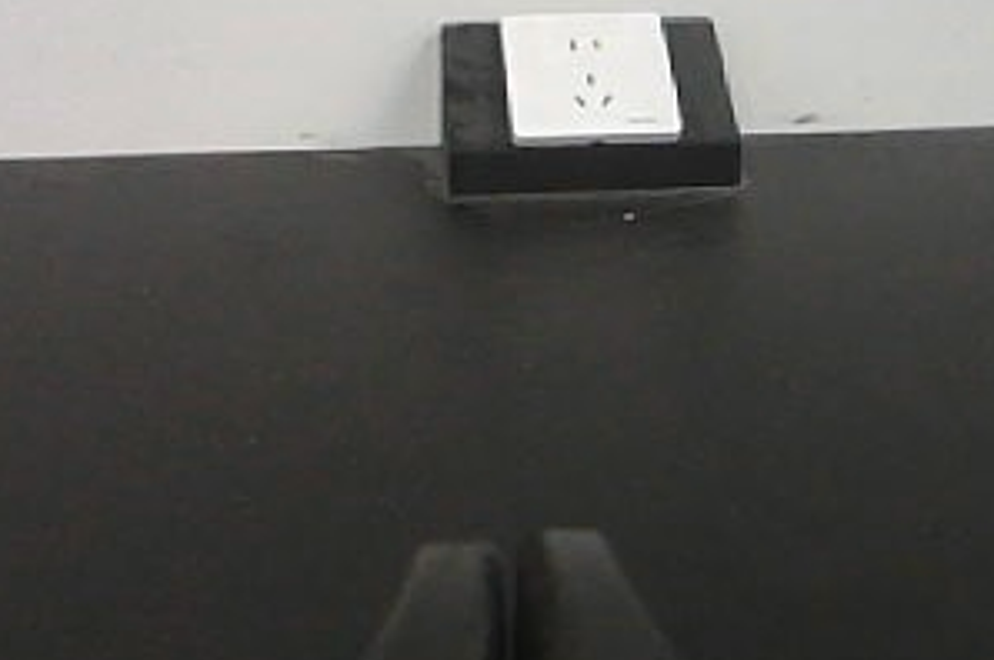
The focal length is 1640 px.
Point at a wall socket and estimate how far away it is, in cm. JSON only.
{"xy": [592, 78], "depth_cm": 82.7}
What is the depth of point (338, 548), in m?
0.498
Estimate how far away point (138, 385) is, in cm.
60.8
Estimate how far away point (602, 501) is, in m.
0.524
